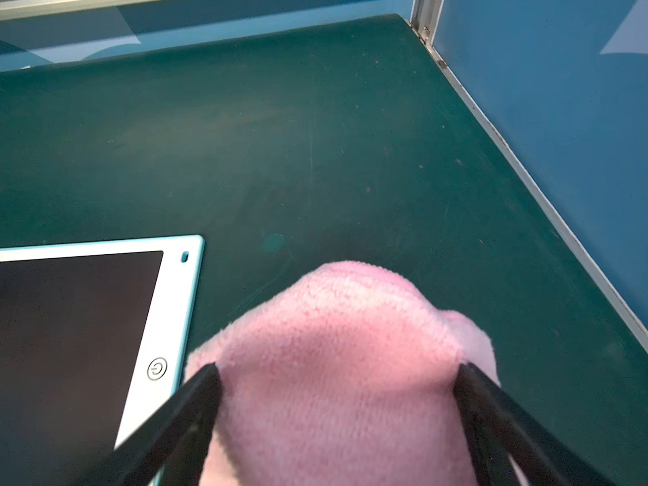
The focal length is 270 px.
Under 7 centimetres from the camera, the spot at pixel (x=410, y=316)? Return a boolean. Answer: False
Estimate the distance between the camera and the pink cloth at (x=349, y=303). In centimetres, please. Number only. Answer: 9.3
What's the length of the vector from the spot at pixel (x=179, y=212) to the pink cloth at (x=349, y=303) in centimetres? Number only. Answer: 21.8
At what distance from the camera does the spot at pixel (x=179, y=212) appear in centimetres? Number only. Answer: 25.3
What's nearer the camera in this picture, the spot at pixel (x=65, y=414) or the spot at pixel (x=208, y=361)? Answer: spot at pixel (x=208, y=361)
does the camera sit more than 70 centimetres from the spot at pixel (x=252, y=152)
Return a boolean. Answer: False
